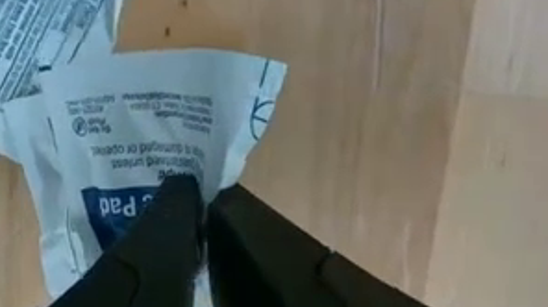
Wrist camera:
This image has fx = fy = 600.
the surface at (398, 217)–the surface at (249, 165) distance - 3.3 cm
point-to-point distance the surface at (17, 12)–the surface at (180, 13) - 3.2 cm
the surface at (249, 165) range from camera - 12.6 cm
